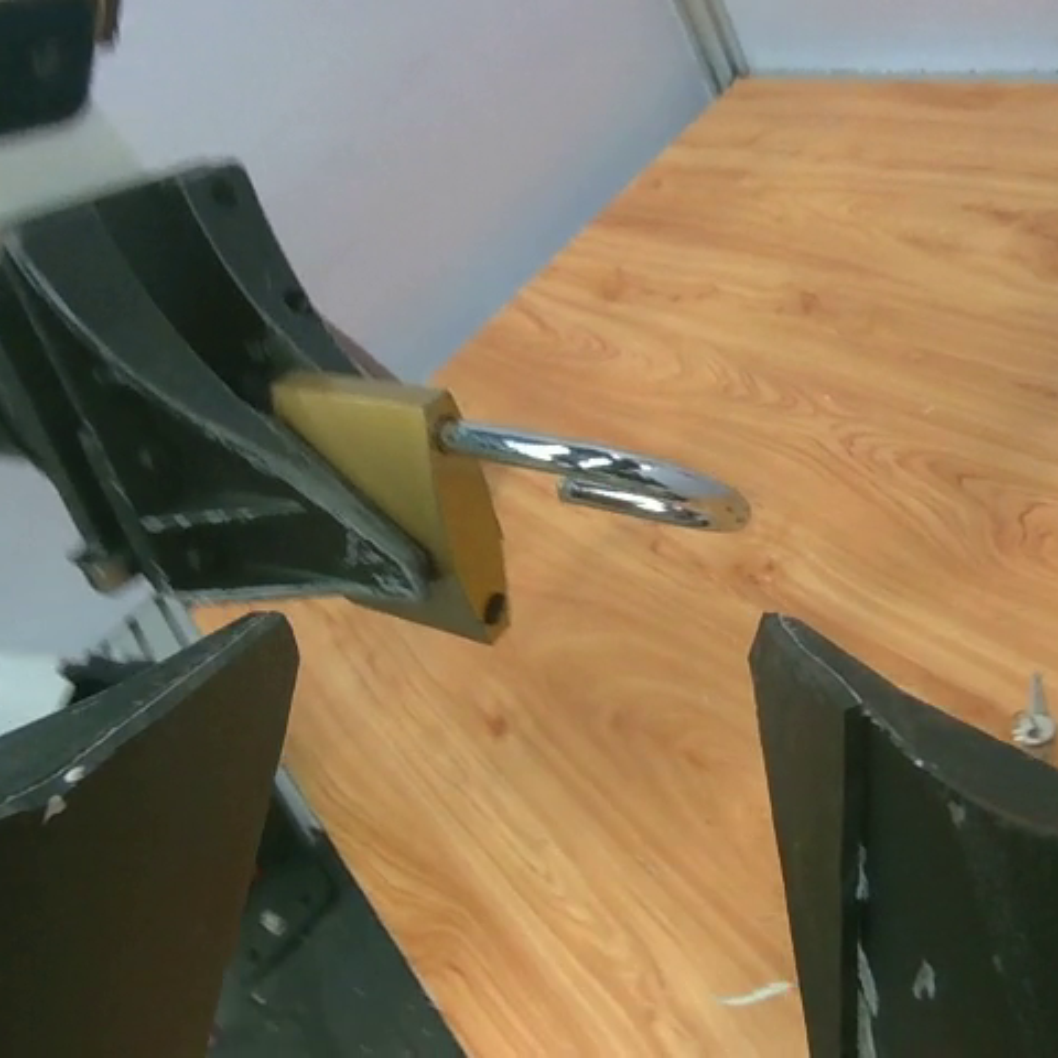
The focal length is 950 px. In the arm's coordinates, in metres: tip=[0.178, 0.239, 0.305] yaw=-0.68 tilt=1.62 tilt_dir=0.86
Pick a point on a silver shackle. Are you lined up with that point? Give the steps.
Silver shackle: pixel (624, 483)
Where the gripper would land if lowered straight down: below the image
Error right in the image ≈ 0.013 m
Error up in the image ≈ 0.051 m
Image right, in the arm's axes = (cos(yaw), sin(yaw)) = (cos(-0.68), sin(-0.68)) = (0.778, -0.629)
Image up, in the arm's axes = (-sin(yaw), cos(yaw)) = (0.629, 0.778)
Move = error right × image right + error up × image up = 0.013 × (0.778, -0.629) + 0.051 × (0.629, 0.778) = (0.042, 0.032) m
Goal = tip + move = (0.178, 0.239) + (0.042, 0.032) = (0.220, 0.271) m
Length of the move = √(0.042² + 0.032²) = 0.053 m
Lined up (within 0.02 m)? 0.053 ≥ 0.02, so no
